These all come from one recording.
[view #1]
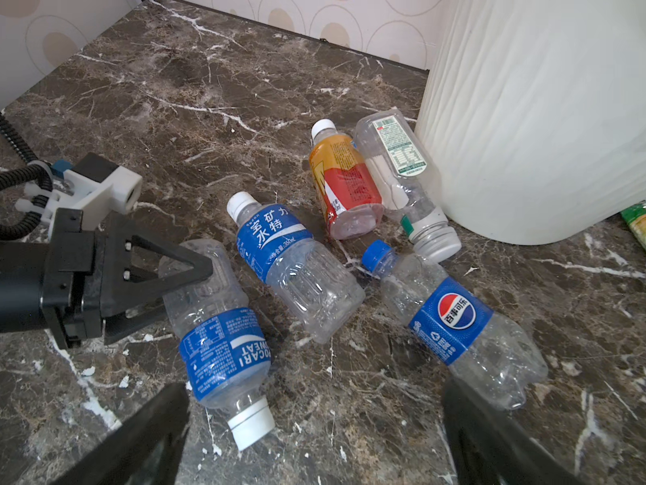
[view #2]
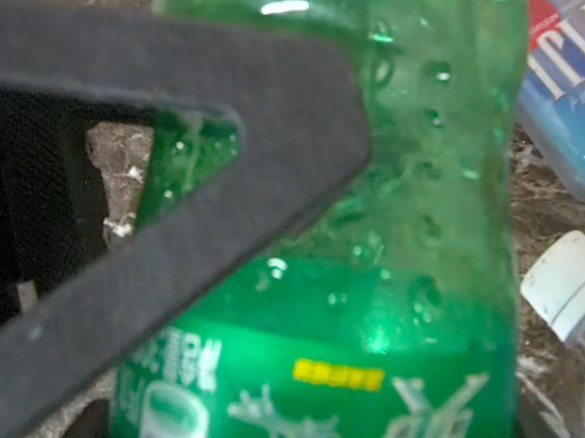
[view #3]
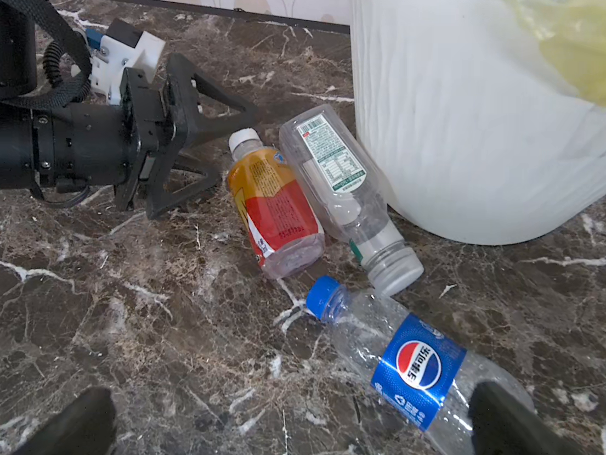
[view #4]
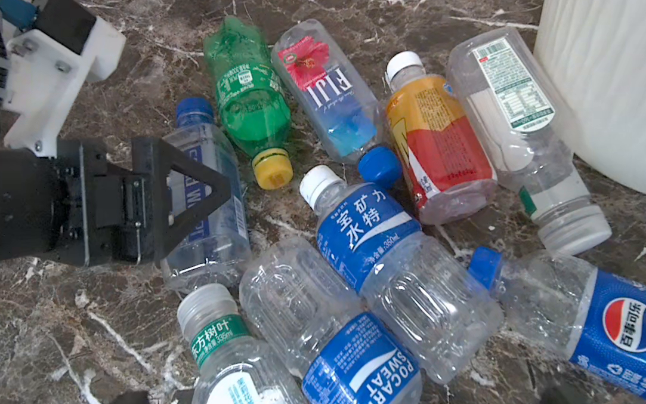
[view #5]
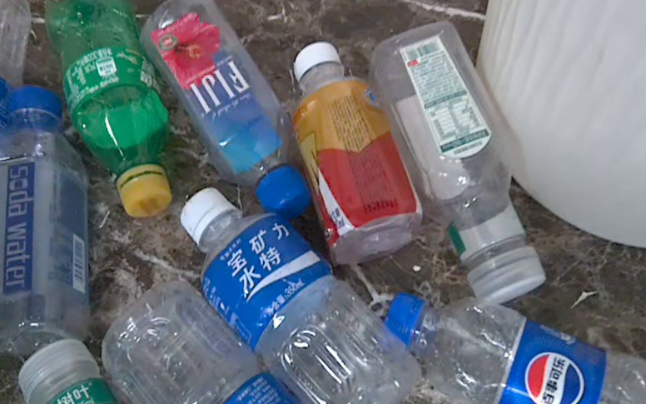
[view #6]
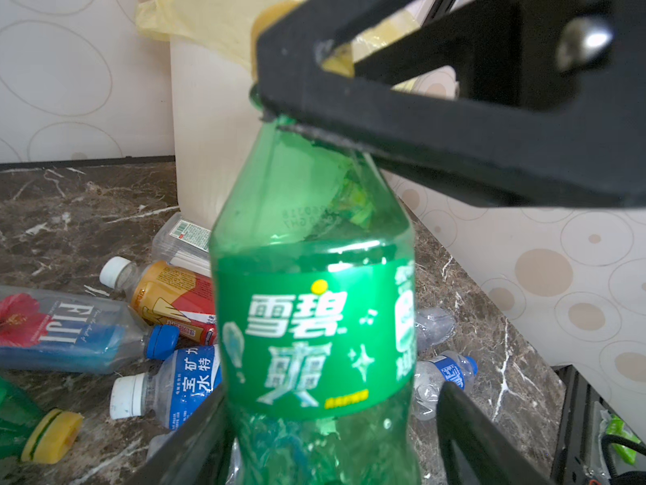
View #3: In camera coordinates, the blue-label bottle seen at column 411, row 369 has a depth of 24.2 cm.
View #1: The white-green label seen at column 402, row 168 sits 27.0 cm from the camera.
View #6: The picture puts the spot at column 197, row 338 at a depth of 29.6 cm.
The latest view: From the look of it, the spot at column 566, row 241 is 53.5 cm from the camera.
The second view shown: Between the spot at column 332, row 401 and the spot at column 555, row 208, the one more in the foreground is the spot at column 332, row 401.
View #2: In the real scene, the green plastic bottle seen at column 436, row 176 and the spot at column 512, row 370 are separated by 2.6 cm, point to point.
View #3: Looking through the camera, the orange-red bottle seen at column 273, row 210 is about 29.2 cm away.
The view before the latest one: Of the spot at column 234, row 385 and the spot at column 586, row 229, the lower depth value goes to the spot at column 234, row 385.
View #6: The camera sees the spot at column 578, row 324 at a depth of 55.1 cm.
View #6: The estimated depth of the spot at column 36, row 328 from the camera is 22.9 cm.
